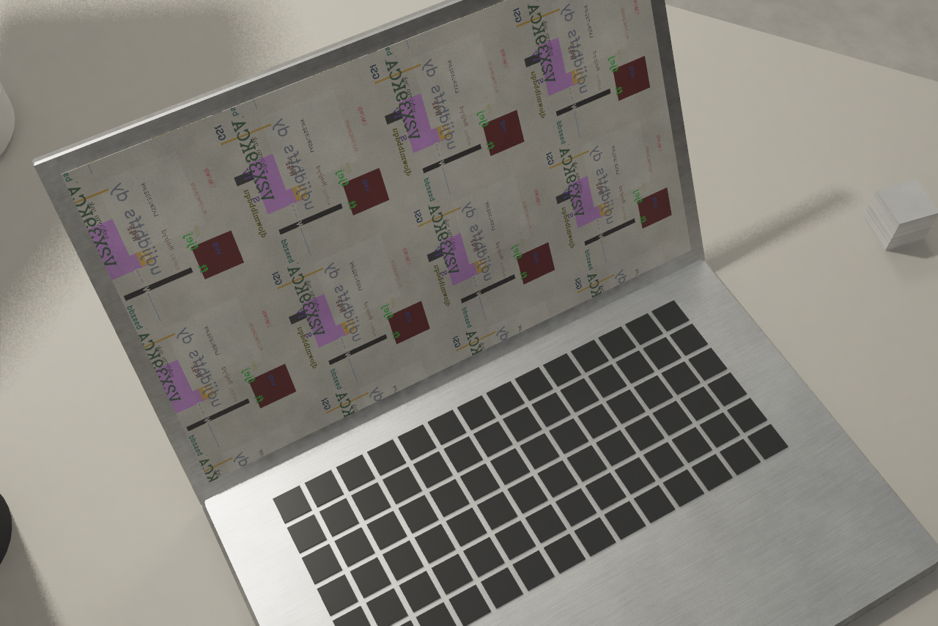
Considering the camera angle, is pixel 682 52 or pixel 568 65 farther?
pixel 682 52

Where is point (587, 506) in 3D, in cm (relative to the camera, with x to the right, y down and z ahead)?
(6.4, 10.4, 59.1)

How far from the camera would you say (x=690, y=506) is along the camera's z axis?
59.2cm

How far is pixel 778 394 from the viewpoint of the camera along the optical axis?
628 mm

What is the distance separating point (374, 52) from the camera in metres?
0.538

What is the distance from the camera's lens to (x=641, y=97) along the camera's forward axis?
614 millimetres

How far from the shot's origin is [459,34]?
553 mm

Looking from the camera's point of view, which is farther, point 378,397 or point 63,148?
point 378,397

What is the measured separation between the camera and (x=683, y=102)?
765mm

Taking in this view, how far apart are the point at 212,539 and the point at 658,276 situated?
0.992ft

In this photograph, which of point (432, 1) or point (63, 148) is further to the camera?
point (432, 1)

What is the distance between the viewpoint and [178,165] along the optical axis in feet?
1.699

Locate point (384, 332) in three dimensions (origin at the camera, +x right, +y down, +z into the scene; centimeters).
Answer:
(-4.6, 1.1, 60.1)

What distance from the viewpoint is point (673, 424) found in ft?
2.024

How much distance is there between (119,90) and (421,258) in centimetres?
31.2

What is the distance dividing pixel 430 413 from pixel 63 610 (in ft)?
0.721

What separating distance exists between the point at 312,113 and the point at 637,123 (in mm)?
191
